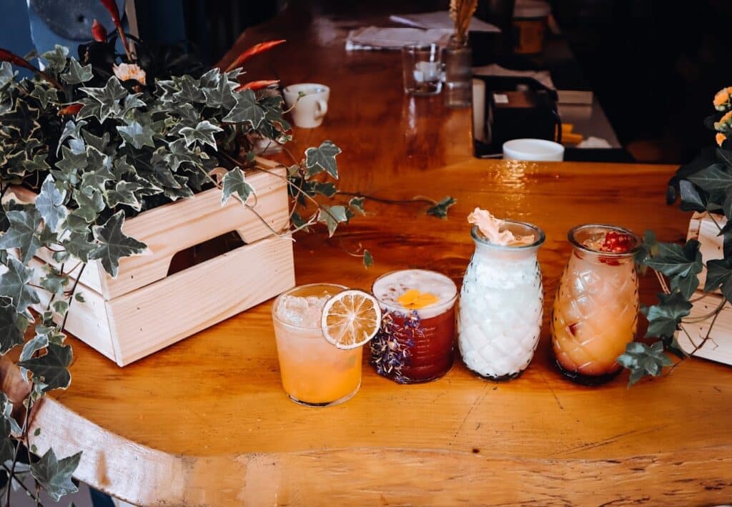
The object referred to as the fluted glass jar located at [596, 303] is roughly 14.4 cm long.
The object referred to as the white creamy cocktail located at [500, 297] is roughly 14.5 cm long.
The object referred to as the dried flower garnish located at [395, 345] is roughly 6.0 cm long.
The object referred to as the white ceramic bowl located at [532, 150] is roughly 8.9 cm long.
